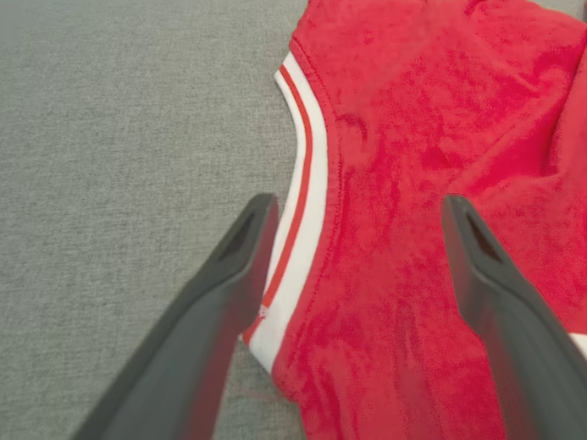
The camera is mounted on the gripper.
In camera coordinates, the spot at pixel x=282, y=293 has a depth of 6.0 in.
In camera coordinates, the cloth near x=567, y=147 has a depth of 6.5 in.
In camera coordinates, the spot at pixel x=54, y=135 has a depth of 8.1 in.
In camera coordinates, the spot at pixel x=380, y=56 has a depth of 8.4 in.
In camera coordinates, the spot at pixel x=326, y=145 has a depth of 7.4 in.
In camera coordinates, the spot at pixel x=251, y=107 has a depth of 8.3 in.
